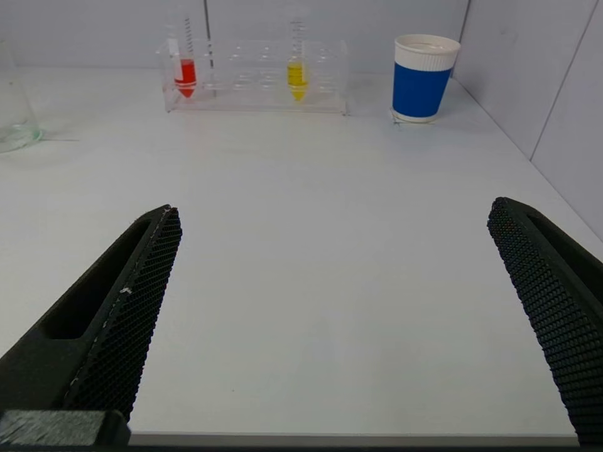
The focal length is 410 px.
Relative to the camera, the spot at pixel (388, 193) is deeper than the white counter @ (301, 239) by 6 centimeters.
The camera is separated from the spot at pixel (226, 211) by 36 centimeters.
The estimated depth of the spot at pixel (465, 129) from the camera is 52 centimeters.
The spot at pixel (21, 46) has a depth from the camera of 66 centimeters.
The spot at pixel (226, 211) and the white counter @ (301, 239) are 8 centimeters apart.
